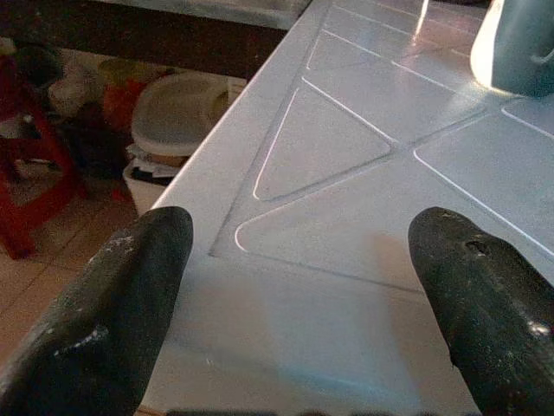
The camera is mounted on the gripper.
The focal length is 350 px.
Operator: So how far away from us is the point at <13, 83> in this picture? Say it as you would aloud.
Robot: seventy-eight centimetres
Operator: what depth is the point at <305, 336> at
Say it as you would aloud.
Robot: nine centimetres
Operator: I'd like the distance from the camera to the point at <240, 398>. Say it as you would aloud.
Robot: nine centimetres
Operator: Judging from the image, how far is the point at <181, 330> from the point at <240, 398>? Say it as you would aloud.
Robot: two centimetres
